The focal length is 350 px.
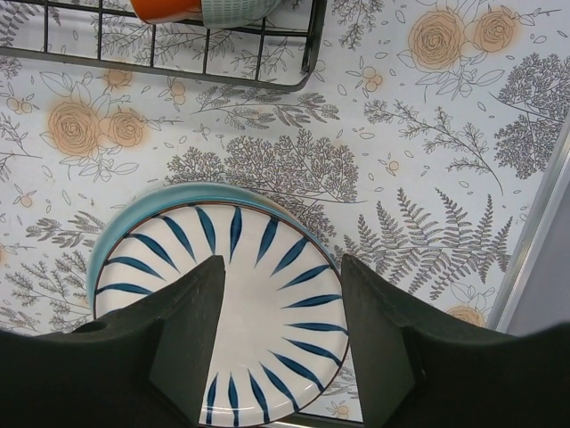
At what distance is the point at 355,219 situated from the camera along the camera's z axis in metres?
0.29

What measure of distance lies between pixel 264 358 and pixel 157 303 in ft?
0.74

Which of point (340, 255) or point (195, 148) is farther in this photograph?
point (340, 255)

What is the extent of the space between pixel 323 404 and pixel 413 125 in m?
0.27

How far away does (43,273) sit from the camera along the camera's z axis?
1.004 feet

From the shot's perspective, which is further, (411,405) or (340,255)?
(340,255)

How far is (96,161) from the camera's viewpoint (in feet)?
0.91

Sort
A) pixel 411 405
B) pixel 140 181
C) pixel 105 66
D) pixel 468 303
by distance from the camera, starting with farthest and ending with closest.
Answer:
pixel 468 303
pixel 140 181
pixel 105 66
pixel 411 405

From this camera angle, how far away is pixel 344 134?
0.27 m

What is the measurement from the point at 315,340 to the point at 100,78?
26.3 cm

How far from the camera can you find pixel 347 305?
13.2 cm

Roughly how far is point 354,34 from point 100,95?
0.640ft

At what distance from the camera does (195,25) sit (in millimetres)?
248

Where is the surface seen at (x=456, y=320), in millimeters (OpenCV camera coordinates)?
(40, 24, 80)

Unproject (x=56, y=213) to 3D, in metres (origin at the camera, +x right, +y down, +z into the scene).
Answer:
(-0.192, -0.004, 0.290)

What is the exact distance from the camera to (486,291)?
30.2 cm

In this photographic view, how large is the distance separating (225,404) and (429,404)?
0.946ft

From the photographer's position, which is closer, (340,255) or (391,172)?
(391,172)

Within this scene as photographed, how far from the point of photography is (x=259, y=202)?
25.8 cm

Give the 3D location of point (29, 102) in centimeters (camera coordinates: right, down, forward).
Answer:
(-19.6, -8.9, 26.6)

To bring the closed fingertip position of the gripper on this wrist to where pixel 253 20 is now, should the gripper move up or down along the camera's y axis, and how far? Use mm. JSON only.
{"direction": "up", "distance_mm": 131}

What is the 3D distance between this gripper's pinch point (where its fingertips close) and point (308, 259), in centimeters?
11.7

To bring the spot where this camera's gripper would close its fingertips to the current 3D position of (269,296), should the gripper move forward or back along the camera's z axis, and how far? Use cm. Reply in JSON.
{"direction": "forward", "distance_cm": 12.8}

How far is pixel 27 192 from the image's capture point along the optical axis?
0.937ft

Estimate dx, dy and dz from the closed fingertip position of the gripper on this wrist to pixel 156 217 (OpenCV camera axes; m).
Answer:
(-0.092, -0.020, 0.103)

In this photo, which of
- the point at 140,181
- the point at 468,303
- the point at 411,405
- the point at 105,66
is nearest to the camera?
the point at 411,405
